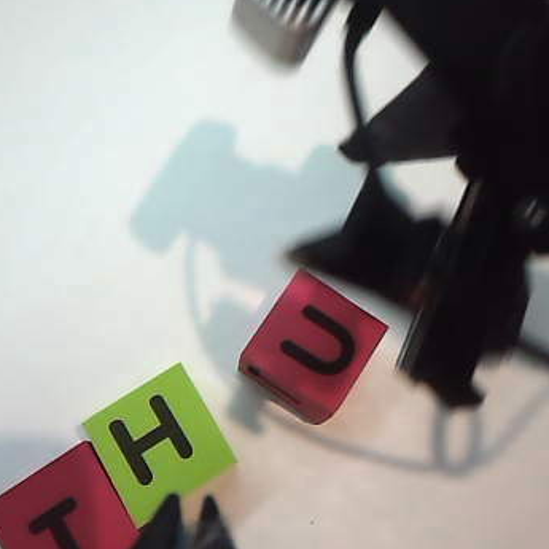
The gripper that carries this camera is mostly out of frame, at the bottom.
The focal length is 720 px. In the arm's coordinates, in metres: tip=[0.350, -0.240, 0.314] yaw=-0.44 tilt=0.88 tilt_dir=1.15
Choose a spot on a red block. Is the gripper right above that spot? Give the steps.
Red block: pixel (306, 354)
Where the gripper would land: (242, 524)
Offset right in the image ≈ 0.028 m
Offset up in the image ≈ 0.072 m
Image right, in the arm's axes = (cos(yaw), sin(yaw)) = (cos(-0.44), sin(-0.44)) = (0.905, -0.426)
Image up, in the arm's axes = (-sin(yaw), cos(yaw)) = (0.426, 0.905)
Move = offset right × image right + offset up × image up = 0.028 × (0.905, -0.426) + 0.072 × (0.426, 0.905) = (0.056, 0.053) m
Target = tip + move = (0.350, -0.240) + (0.056, 0.053) = (0.406, -0.187) m
Distance to move = √(0.056² + 0.053²) = 0.077 m
Lined up (within 0.02 m)? 0.077 ≥ 0.02, so no
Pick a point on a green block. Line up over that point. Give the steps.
Green block: pixel (158, 439)
Where the gripper would land: (242, 524)
Offset right in the image ≈ -0.038 m
Offset up in the image ≈ 0.033 m
Image right, in the arm's axes = (cos(yaw), sin(yaw)) = (cos(-0.44), sin(-0.44)) = (0.905, -0.426)
Image up, in the arm's axes = (-sin(yaw), cos(yaw)) = (0.426, 0.905)
Move = offset right × image right + offset up × image up = -0.038 × (0.905, -0.426) + 0.033 × (0.426, 0.905) = (-0.020, 0.046) m
Target = tip + move = (0.350, -0.240) + (-0.020, 0.046) = (0.330, -0.194) m
Distance to move = √((-0.020)² + 0.046²) = 0.050 m
Lined up to begin with (within 0.02 m)? 0.050 ≥ 0.02, so no
